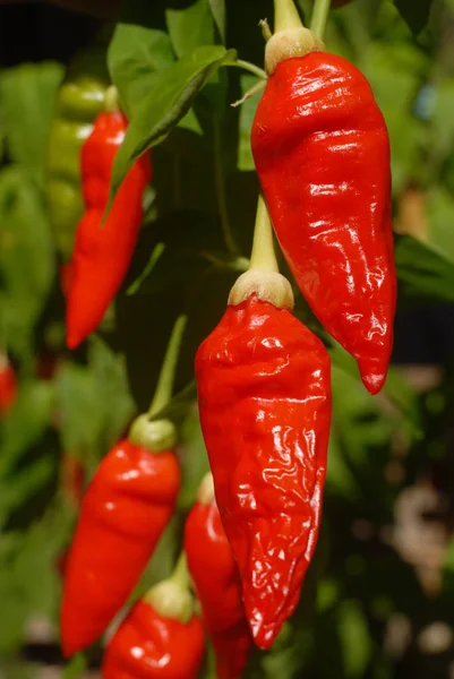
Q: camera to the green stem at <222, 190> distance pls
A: Maybe 28.8 cm.
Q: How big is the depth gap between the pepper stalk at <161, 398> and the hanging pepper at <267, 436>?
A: by 6.3 cm
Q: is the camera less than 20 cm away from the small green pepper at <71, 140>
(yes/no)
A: no
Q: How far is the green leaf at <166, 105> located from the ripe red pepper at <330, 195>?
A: Close to 3.2 cm.
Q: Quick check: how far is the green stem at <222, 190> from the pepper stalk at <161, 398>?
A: Somewhere around 4.6 cm.
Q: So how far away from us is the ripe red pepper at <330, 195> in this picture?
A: Close to 23.4 cm.
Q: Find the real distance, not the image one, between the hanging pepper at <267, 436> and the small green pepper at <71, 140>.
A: Somewhere around 10.1 cm.
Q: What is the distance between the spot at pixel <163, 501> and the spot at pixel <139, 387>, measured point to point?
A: I'd say 3.1 cm.
